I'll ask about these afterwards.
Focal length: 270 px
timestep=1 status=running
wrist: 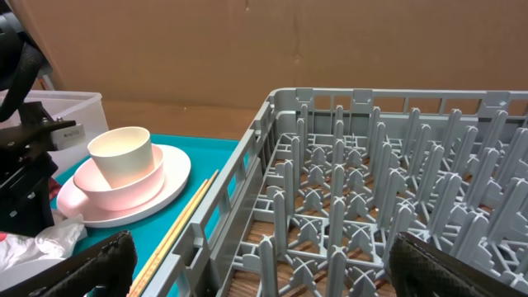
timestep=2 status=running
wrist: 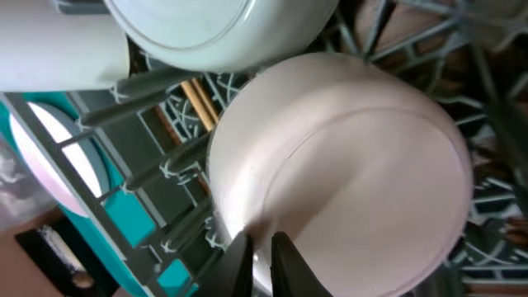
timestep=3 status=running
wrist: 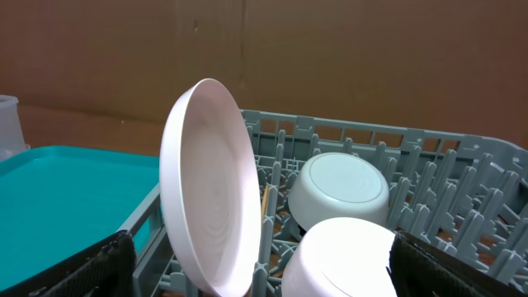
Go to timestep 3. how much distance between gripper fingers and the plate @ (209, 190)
Around 0.173 m
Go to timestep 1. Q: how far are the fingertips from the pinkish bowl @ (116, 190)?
Around 0.297 m
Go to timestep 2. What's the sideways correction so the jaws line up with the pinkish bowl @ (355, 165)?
Right: 0.031 m
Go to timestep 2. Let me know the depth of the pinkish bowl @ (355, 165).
Around 0.089 m
